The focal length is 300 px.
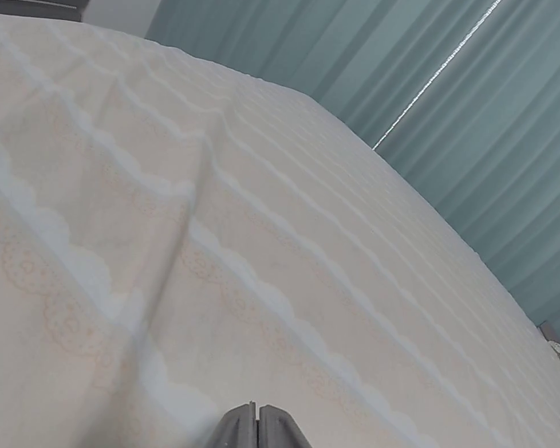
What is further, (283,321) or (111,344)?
(283,321)

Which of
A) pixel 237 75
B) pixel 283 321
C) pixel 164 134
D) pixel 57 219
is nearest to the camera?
pixel 57 219

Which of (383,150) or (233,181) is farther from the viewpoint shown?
(383,150)

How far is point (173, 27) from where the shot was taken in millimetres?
1873

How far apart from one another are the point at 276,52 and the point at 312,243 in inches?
65.34

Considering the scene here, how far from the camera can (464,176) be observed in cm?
130.2

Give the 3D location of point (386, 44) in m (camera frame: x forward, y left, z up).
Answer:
(1.325, -0.527, 0.885)

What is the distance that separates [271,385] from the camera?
0.121m

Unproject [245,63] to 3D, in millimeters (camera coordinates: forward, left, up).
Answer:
(1677, 191, 962)

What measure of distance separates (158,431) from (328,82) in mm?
1648

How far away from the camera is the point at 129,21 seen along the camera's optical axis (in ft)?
6.083

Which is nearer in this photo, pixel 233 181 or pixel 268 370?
pixel 268 370

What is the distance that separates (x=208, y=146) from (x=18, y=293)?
20.3 cm

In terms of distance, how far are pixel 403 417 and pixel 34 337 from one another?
0.199 metres

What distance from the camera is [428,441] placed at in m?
0.151

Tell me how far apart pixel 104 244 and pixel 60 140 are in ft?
0.287

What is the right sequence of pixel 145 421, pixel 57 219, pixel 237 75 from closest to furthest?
pixel 145 421 → pixel 57 219 → pixel 237 75

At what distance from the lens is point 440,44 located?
4.006 ft

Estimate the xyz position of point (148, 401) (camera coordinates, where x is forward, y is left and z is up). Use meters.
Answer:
(0.085, 0.045, -0.060)

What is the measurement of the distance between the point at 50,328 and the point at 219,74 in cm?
55.6

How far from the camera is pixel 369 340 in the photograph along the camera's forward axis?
194 mm

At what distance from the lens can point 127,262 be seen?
12.2 centimetres

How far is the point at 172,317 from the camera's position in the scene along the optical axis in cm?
11.6
